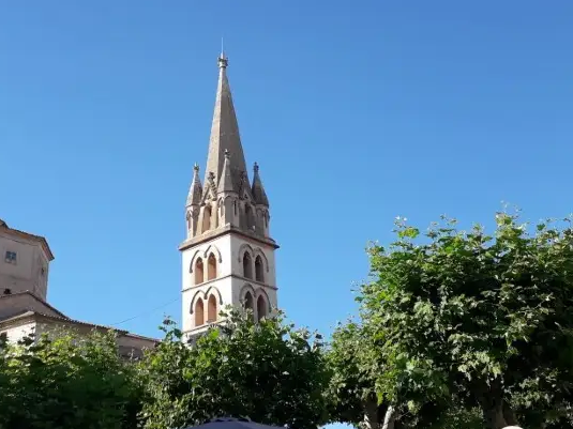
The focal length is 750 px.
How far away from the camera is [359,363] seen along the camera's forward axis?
23.0 metres

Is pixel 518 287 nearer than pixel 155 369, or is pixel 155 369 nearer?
pixel 518 287

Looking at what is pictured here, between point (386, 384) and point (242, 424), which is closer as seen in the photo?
point (242, 424)

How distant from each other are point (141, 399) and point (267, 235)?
34410 mm

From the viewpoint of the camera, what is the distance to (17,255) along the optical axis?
45.7m

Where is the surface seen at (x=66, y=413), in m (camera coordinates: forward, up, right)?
(17.28, -4.55, -5.03)

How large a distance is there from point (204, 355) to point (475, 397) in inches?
291

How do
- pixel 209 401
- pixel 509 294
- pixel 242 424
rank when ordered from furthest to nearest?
1. pixel 209 401
2. pixel 509 294
3. pixel 242 424

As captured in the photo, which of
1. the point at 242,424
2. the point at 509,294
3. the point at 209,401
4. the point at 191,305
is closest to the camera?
the point at 242,424

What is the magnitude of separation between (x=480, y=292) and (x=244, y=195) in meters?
42.1

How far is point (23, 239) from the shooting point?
46396 mm

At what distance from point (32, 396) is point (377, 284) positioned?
8.18m

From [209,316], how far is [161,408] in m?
33.0

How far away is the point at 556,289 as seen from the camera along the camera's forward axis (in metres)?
15.7

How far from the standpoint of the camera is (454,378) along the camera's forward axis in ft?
53.3

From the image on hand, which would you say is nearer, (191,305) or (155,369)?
(155,369)

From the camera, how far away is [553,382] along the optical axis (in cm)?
1572

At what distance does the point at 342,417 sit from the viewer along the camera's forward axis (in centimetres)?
2435

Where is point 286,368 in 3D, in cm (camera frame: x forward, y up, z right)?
(2068, -417, -1)

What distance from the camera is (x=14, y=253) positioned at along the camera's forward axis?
45.6m

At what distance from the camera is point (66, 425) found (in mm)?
17117

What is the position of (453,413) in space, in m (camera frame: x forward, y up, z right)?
(25.35, -6.50, 5.45)

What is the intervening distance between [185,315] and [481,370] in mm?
41871
